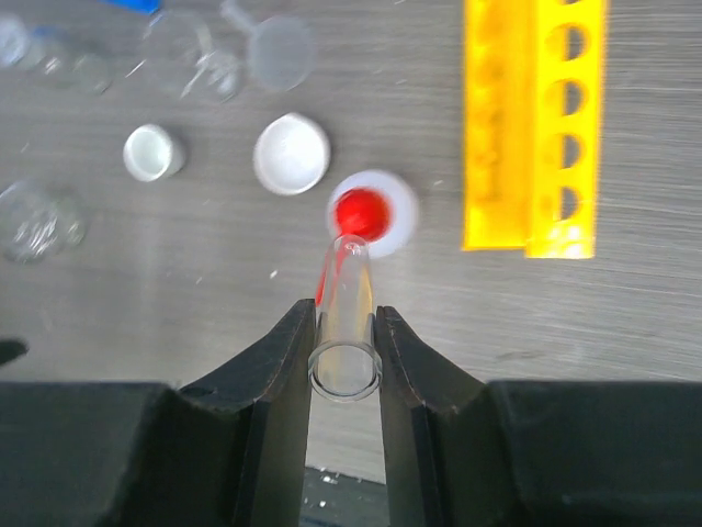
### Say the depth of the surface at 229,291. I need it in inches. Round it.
17 inches.

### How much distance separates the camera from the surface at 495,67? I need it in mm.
330 millimetres.

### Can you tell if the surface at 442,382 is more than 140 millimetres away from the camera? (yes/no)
No.

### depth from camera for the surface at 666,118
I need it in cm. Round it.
33 centimetres.

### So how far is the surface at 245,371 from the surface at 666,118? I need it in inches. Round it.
15 inches.

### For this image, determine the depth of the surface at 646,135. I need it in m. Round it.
0.33 metres.

